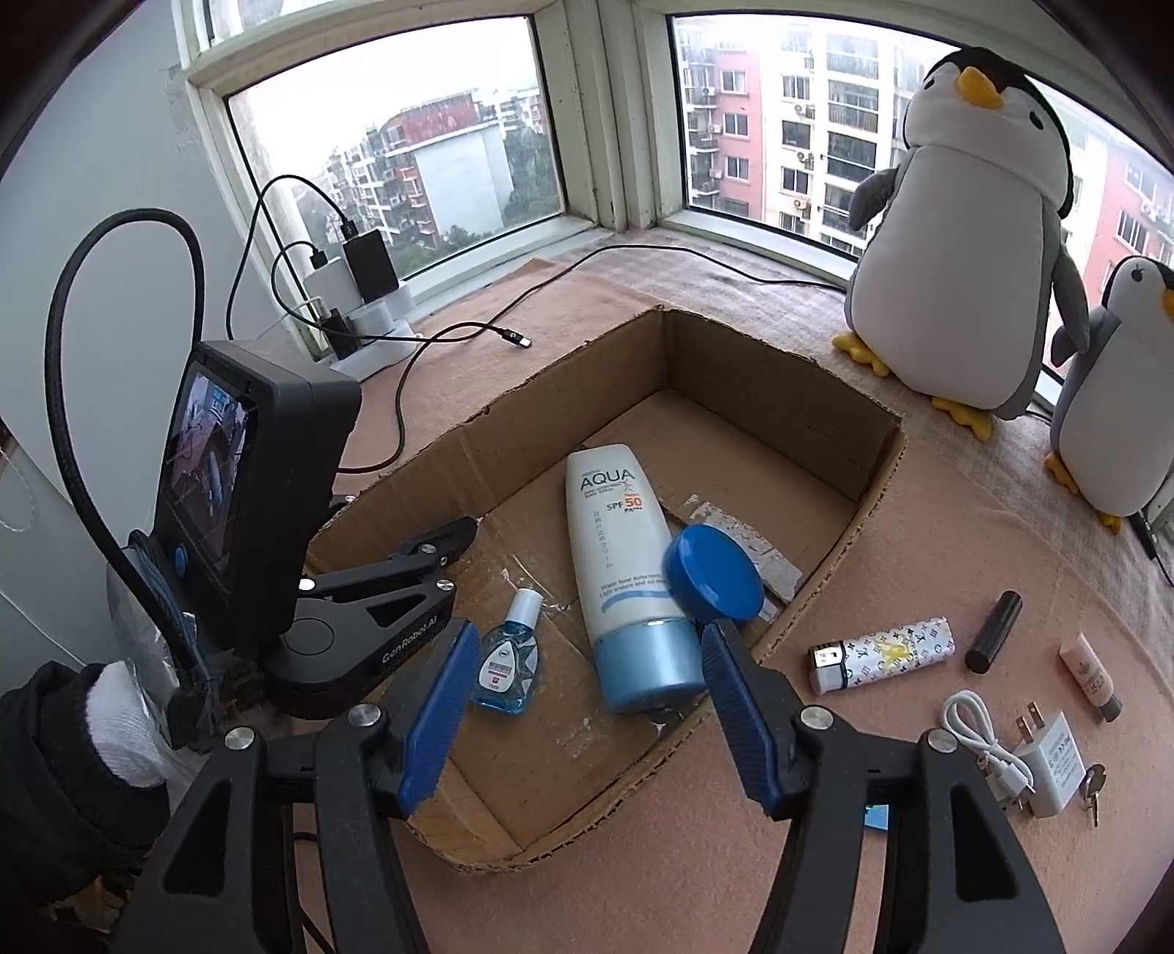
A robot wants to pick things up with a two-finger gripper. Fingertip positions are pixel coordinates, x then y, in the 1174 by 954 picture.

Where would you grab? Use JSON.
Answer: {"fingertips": [[850, 738], [900, 587]]}

